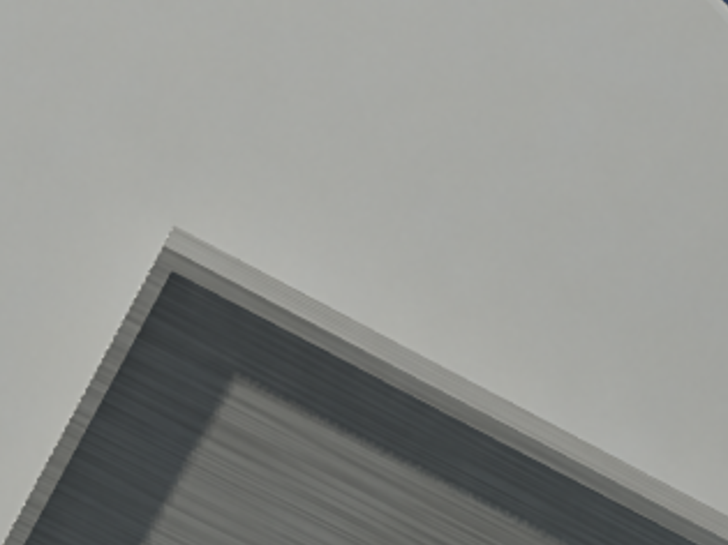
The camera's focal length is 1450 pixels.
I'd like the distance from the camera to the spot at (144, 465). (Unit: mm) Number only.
222
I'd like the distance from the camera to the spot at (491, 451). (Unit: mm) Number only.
223
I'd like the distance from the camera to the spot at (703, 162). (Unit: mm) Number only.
218
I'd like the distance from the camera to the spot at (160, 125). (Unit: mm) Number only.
213
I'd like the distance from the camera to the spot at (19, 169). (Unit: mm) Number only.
214
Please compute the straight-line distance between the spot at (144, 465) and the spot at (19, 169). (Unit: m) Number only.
0.05
